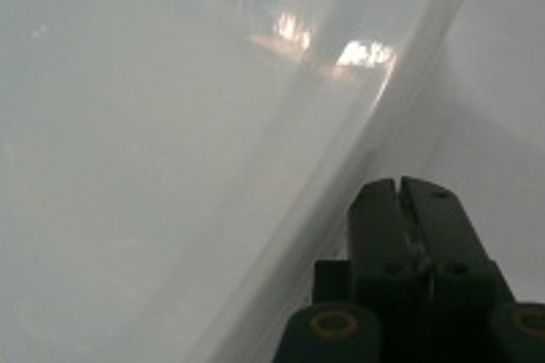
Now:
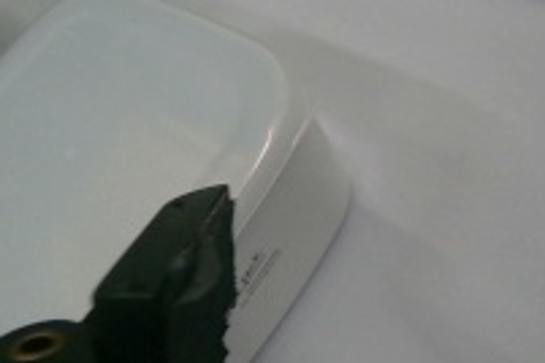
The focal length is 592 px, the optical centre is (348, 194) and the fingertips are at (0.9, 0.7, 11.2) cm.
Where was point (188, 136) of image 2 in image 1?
[238, 25]
